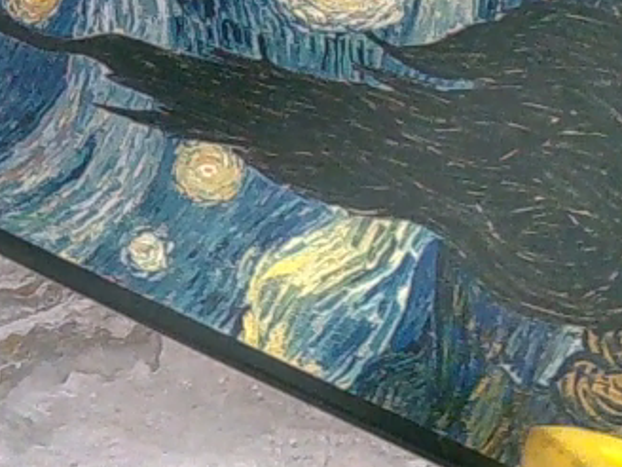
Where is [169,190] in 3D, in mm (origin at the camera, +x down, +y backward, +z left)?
(-9, -146, 28)

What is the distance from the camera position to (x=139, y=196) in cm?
14.7

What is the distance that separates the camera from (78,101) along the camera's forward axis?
0.495 feet

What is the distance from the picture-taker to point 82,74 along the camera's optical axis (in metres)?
0.152

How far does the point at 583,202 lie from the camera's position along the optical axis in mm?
141

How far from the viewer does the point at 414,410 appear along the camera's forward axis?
0.136m

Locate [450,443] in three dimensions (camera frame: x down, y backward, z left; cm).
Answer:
(3.6, -13.5, -2.4)

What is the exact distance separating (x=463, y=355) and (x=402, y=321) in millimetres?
12

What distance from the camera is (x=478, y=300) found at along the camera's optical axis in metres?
0.139

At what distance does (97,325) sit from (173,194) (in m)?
0.110

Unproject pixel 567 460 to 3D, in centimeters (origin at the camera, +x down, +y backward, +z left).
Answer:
(2.4, -8.6, -2.7)

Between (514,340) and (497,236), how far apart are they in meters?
0.019

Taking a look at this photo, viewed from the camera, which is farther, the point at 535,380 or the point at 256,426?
the point at 256,426

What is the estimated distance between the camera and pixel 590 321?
0.449 ft

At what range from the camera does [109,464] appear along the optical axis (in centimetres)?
23.3

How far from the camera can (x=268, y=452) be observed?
0.753 feet

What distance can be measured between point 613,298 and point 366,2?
72mm

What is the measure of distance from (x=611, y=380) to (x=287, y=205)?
0.210ft

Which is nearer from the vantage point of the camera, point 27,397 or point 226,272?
point 226,272
